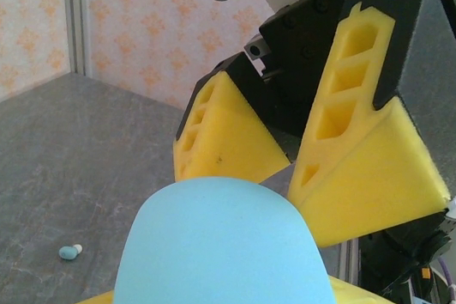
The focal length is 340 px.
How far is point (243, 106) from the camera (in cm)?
15.7
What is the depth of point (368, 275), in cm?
48.9
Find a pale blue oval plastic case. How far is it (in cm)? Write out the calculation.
Location: (223, 288)
Opposite edges: (118, 274), (326, 274)
Apparent size = 326 - 118 = 208 px
Actual size ≈ 4.0 cm
Depth = focal length × actual size / apparent size = 340 × 4.0 / 208 = 6.5 cm
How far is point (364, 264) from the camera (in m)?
0.50
